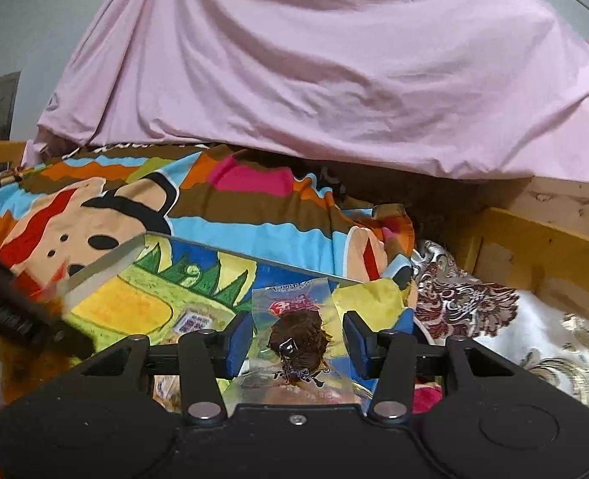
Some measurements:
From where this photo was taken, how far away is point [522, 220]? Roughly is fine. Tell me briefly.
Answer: Looks like 37 cm.
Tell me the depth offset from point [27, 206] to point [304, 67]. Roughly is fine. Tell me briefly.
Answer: Around 13 cm deeper.
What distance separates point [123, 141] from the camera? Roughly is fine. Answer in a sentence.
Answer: The camera is 63 cm from point [123, 141].
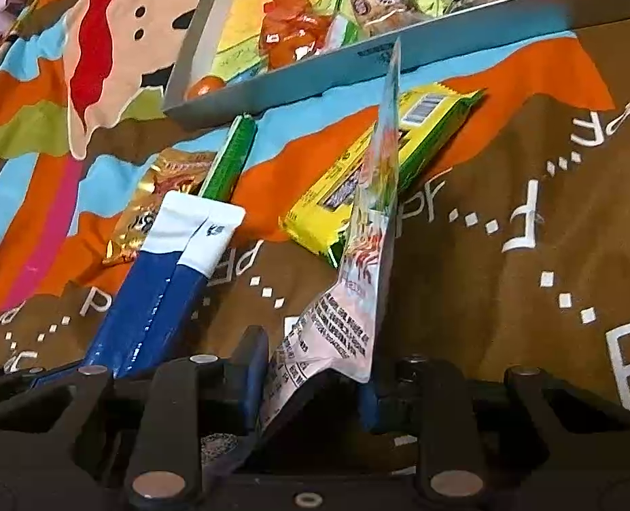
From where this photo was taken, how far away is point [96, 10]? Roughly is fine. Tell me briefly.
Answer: Looks like 50 cm.
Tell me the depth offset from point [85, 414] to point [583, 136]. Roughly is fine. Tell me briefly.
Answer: Around 10 cm deeper.
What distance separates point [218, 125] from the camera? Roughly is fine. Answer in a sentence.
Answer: The camera is 37 cm from point [218, 125].
